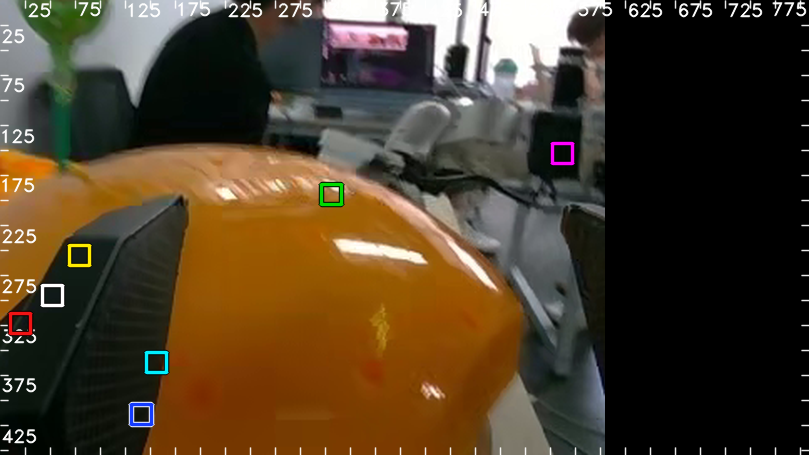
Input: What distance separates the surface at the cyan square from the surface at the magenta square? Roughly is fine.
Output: Just about 397mm.
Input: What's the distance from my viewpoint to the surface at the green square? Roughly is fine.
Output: Close to 156mm.
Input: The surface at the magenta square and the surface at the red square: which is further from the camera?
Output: The surface at the magenta square is more distant.
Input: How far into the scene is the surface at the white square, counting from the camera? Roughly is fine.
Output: 70mm from the camera.
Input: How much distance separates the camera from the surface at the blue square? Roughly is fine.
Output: Depth: 82mm.
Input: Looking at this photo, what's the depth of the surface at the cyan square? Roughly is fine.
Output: 89mm, roughly.
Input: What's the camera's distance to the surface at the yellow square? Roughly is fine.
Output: Close to 76mm.
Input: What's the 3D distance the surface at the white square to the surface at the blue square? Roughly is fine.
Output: 21mm or so.
